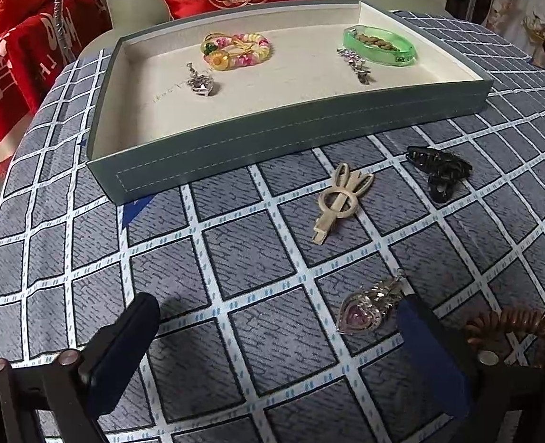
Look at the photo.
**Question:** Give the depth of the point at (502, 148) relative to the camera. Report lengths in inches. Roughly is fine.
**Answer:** Estimated at 7 inches.

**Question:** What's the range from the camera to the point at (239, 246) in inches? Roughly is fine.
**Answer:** Maybe 5 inches.

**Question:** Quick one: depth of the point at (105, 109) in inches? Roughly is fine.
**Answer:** Somewhere near 6 inches.

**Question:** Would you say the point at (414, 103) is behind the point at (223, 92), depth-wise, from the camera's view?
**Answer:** No

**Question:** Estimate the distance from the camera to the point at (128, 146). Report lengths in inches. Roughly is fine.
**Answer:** Roughly 7 inches.

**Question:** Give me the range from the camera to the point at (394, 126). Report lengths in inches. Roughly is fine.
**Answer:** Depth: 7 inches.

